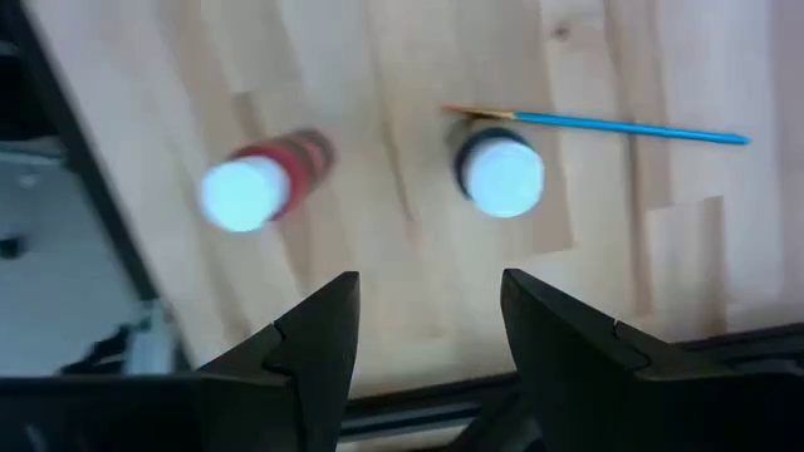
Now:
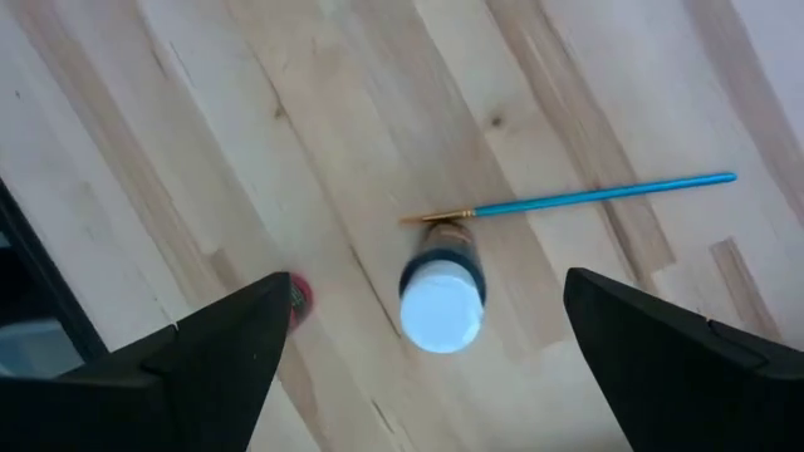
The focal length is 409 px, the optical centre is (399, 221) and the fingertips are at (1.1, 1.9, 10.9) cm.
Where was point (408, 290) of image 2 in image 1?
[472, 161]
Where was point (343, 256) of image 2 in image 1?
[373, 131]
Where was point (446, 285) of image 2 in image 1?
[518, 158]
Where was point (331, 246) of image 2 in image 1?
[363, 117]
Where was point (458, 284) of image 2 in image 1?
[530, 160]
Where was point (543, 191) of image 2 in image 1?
[581, 112]
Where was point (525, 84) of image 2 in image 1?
[601, 2]
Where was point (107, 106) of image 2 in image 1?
out of view
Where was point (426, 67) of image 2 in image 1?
out of view
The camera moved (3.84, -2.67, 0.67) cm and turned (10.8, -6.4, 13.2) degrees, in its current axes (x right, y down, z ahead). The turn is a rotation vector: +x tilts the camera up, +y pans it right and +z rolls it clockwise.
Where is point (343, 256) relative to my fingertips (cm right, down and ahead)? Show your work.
Match in image 1: (373, 131)
Lens distortion: small
Corrected for the turn = (373, 131) rotated by (-10.8, 6.4, -13.2) degrees = (408, 212)
Parallax in x = 408 - 343 = 65 px
Pixels from centre = 408 - 399 = 9 px
Depth = (focal length * move right - pixels from centre * move ahead) / parallax = (409 * 3.84 - 9 * 0.67) / 65 = (1570.56 - 6.03) / 65 = 1564.53 / 65 = 24.1 cm
Right of the camera = (x - centre x) * depth / focal length = (343 - 399) * 24.1 / 409 = -3.3 cm
Down from the camera = (y - centre y) * depth / focal length = (256 - 221) * 24.1 / 409 = 2.1 cm
From the fingertips = (right, down, depth) - fingertips = (-3.3, 2.1, 24.1) - (1.1, 1.9, 10.9) = (-4.4, 0.2, 13.2) cm
Between the fingers? no
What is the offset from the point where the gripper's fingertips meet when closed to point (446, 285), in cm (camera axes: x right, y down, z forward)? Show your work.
Match in image 1: (518, 158)
Lens distortion: small
Corrected for the turn = (518, 158) rotated by (-10.8, 6.4, -13.2) degrees = (557, 203)
Parallax in x = 557 - 446 = 111 px
Pixels from centre = 557 - 399 = 158 px
Depth = (focal length * move right - pixels from centre * move ahead) / parallax = (409 * 3.84 - 158 * 0.67) / 111 = (1570.56 - 105.86) / 111 = 1464.7 / 111 = 13.2 cm
Right of the camera = (x - centre x) * depth / focal length = (446 - 399) * 13.2 / 409 = 1.5 cm
Down from the camera = (y - centre y) * depth / focal length = (285 - 221) * 13.2 / 409 = 2.1 cm
From the fingertips = (right, down, depth) - fingertips = (1.5, 2.1, 13.2) - (1.1, 1.9, 10.9) = (0.4, 0.2, 2.3) cm
Between the fingers? no
